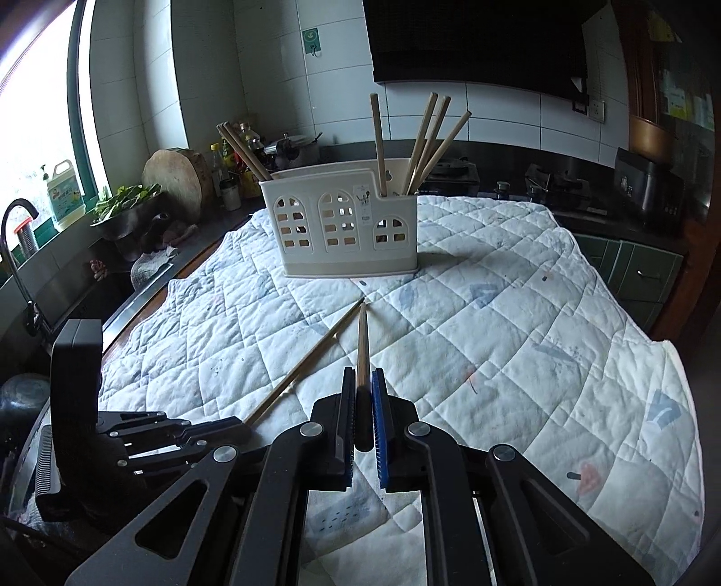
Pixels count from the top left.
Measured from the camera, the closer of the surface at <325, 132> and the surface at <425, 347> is the surface at <425, 347>.
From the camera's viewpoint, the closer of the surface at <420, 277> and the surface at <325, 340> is the surface at <325, 340>.
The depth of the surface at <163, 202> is 69.8 cm.
